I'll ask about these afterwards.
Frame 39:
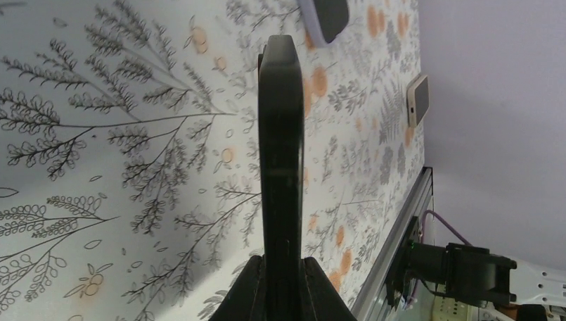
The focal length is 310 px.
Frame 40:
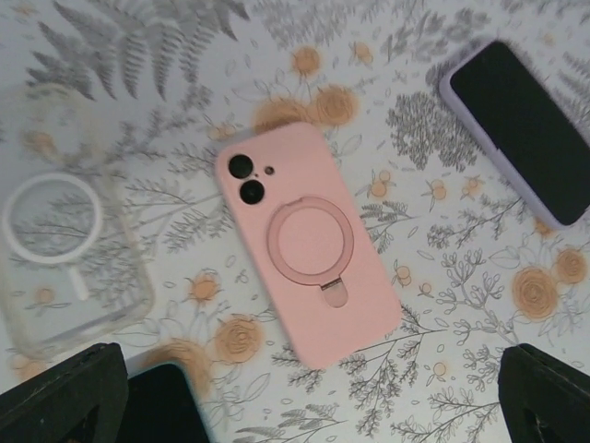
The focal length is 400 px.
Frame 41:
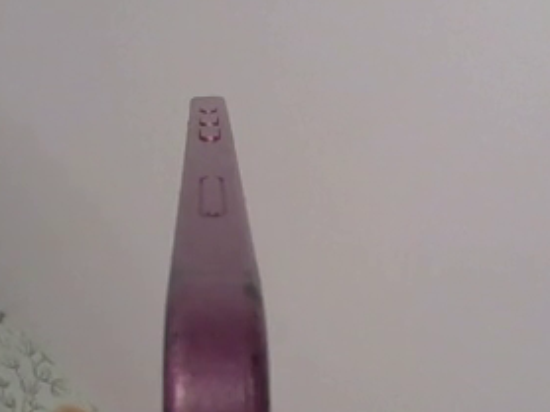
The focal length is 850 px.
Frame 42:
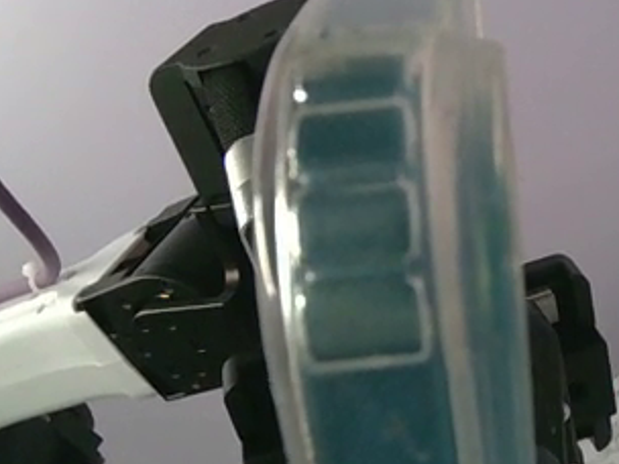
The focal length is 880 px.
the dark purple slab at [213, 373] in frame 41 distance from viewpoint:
65 mm
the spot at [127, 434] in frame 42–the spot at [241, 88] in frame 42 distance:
679 mm
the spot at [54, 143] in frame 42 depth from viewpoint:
808 mm
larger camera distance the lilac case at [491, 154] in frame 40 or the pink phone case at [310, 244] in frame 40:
the lilac case
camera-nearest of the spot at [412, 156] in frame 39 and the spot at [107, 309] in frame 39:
the spot at [107, 309] in frame 39
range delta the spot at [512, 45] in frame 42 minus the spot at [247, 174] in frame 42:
489 mm
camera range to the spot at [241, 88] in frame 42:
272 mm
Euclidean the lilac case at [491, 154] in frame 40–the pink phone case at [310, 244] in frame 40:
161 mm
